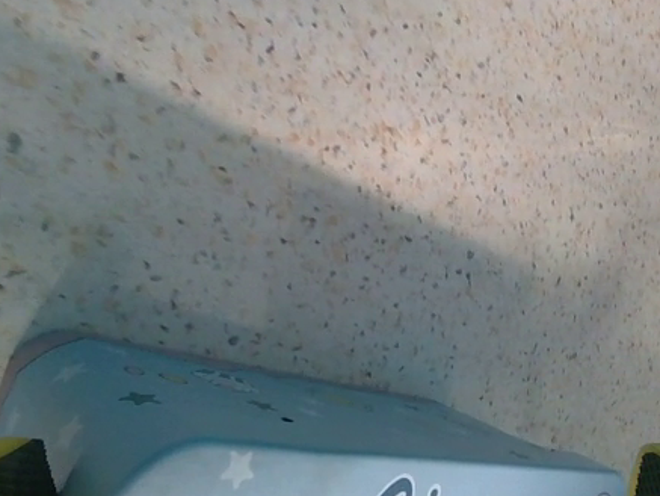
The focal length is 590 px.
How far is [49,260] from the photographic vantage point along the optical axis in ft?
0.461

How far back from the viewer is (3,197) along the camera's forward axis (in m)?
0.133

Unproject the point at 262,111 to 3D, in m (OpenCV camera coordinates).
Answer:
(-0.020, -0.040, 0.171)

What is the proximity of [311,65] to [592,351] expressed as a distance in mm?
231

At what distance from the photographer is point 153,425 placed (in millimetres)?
93

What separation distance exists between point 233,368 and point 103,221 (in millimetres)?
55

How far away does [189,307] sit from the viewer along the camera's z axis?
0.542 ft

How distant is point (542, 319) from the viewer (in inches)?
11.09

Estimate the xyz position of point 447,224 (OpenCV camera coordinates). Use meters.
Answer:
(0.046, -0.009, 0.229)

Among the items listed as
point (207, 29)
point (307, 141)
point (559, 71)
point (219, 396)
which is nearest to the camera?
point (219, 396)

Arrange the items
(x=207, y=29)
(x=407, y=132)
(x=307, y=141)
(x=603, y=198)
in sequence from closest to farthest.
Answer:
(x=207, y=29) → (x=307, y=141) → (x=407, y=132) → (x=603, y=198)

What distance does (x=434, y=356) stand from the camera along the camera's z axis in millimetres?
235

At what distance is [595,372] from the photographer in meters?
0.324

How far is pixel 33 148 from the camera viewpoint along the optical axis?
0.444 feet

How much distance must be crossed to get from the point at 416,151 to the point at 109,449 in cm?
15.4

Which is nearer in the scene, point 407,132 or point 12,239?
point 12,239

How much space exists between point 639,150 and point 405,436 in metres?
0.258

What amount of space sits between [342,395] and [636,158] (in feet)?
0.778

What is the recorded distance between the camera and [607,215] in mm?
309

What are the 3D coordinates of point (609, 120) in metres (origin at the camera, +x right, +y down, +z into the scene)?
(0.141, -0.065, 0.297)

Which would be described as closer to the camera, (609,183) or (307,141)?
(307,141)

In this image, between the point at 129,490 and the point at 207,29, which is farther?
the point at 207,29

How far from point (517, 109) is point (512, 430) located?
0.486 feet
